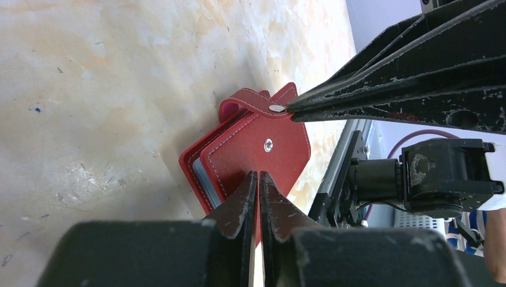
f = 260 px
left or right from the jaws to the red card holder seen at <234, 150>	left
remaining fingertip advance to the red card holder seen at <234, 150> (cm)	0.6
